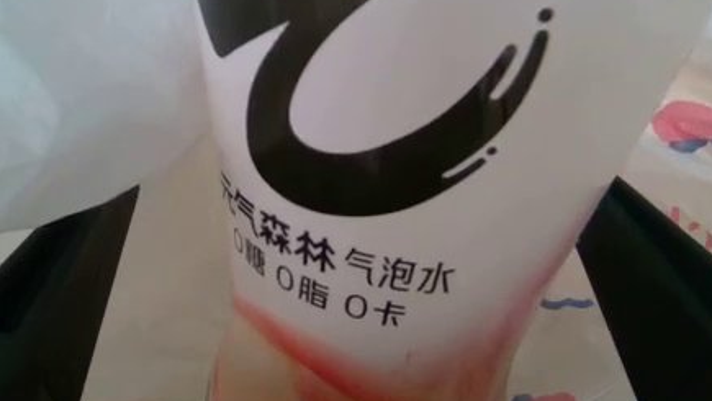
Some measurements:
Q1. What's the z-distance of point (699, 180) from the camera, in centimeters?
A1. Measured from the camera, point (699, 180) is 21.4 centimeters away.

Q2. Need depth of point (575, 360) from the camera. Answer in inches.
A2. From the lens, point (575, 360) is about 8.1 inches away.

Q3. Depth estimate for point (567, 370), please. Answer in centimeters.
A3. Point (567, 370) sits 20.1 centimeters from the camera.

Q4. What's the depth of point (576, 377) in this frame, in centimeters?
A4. From the lens, point (576, 377) is about 19.9 centimeters away.

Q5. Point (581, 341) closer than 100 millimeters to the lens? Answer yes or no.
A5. no

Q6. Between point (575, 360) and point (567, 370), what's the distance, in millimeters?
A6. A string stretched from point (575, 360) to point (567, 370) would measure 6 millimeters.

